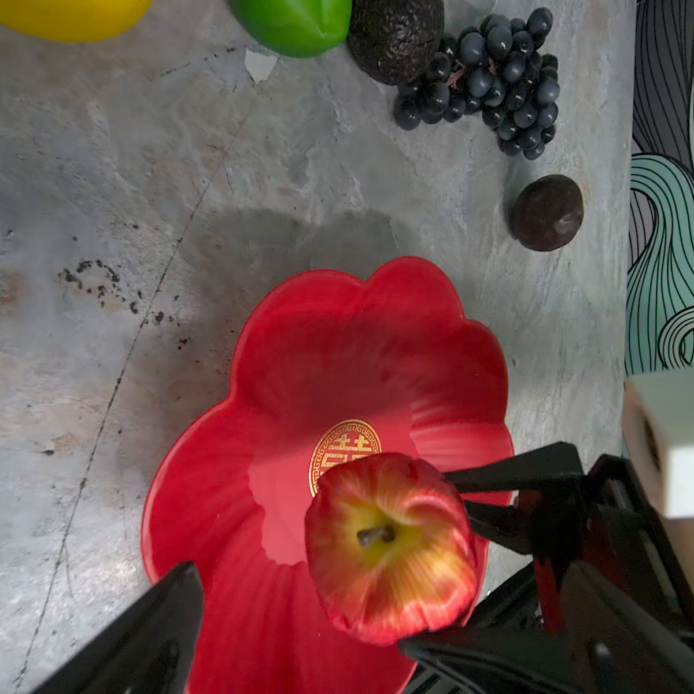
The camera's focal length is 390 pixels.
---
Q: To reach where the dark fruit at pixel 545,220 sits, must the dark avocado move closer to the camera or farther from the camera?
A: farther
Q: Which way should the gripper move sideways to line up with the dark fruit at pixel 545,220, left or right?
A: right
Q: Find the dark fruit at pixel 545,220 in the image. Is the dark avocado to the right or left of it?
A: left
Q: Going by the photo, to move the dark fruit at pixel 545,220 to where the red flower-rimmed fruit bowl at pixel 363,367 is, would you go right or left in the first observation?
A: left
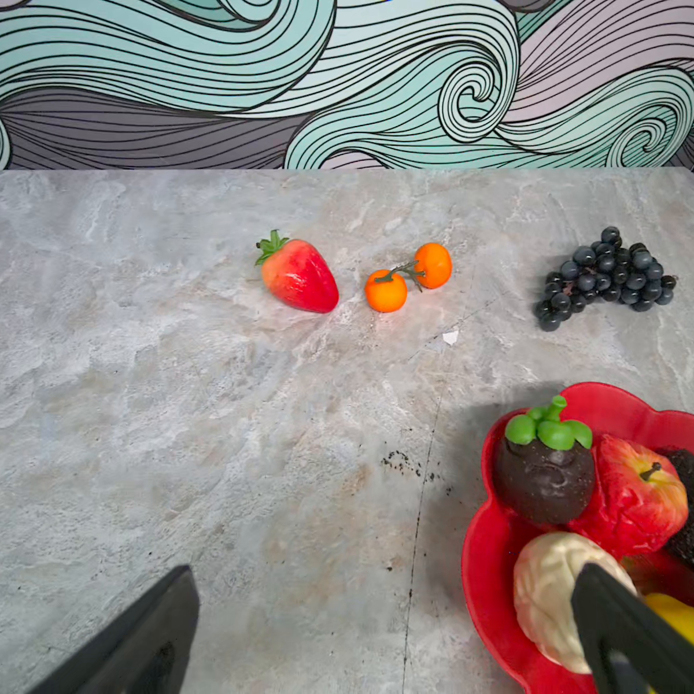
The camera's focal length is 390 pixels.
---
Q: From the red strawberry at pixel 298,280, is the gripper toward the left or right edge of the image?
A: right
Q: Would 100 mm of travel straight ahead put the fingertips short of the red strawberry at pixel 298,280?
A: yes
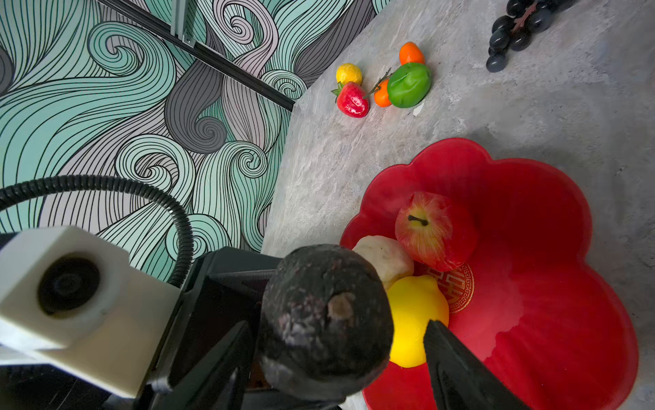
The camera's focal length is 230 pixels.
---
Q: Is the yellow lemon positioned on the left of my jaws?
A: no
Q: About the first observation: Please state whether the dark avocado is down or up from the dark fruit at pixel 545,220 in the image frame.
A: up
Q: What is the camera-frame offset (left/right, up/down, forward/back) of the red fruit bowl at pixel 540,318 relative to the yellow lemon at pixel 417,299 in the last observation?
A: right: 80 mm, down: 0 mm, back: 32 mm
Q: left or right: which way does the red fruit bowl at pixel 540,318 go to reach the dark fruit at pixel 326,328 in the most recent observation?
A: left
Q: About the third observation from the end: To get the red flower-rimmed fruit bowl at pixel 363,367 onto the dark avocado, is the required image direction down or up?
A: up
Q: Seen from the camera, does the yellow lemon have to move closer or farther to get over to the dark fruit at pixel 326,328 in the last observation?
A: closer
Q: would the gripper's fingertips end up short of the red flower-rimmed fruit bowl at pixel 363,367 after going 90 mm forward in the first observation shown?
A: yes
